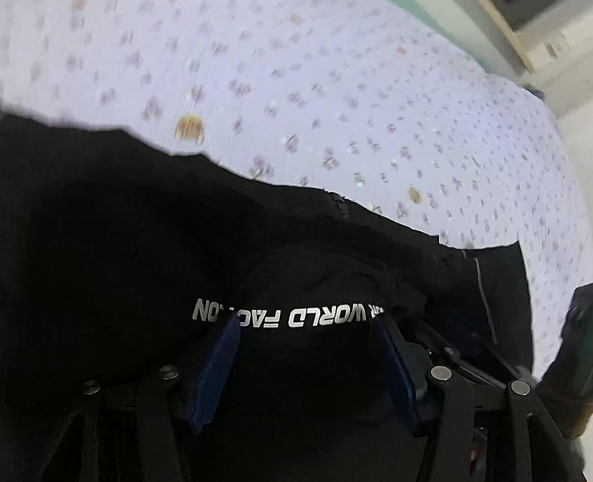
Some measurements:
Query: Could you work out the distance between the point at x=172, y=192 and the point at x=447, y=79 in m? Just the number.
Result: 0.514
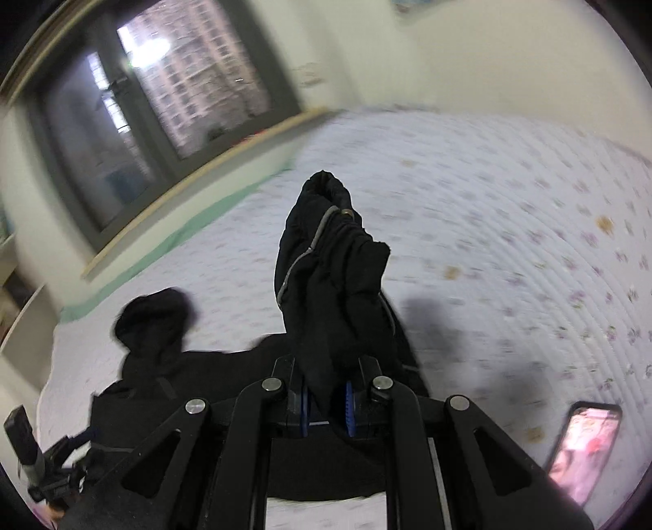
Query: Could you work out the distance between the point at x=230, y=227 and the point at x=129, y=286 in m? Just the number.
Result: 0.605
